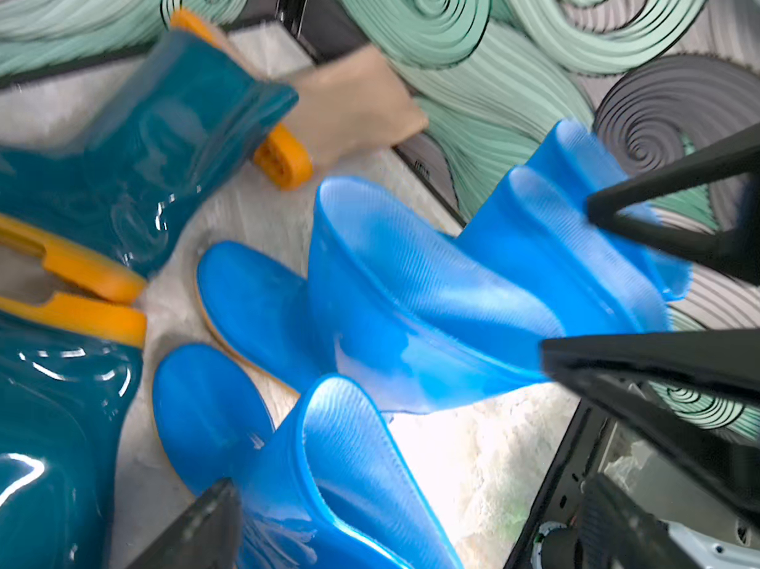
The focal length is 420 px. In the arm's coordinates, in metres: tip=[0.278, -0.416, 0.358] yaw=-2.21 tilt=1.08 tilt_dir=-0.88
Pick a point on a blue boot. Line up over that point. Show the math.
Blue boot: pixel (359, 554)
Going straight down, the gripper lands at: (329, 505)
Error right in the image ≈ 0.017 m
Error up in the image ≈ -0.015 m
Image right, in the arm's axes = (cos(yaw), sin(yaw)) = (cos(-2.21), sin(-2.21)) = (-0.597, -0.803)
Image up, in the arm's axes = (-sin(yaw), cos(yaw)) = (0.803, -0.597)
Move = error right × image right + error up × image up = 0.017 × (-0.597, -0.803) + (-0.015) × (0.803, -0.597) = (-0.022, -0.005) m
New position = tip + move = (0.278, -0.416) + (-0.022, -0.005) = (0.256, -0.421) m
Length of the move = √((-0.022)² + (-0.005)²) = 0.023 m
Lined up before moving (within 0.02 m)? 0.023 ≥ 0.02, so no
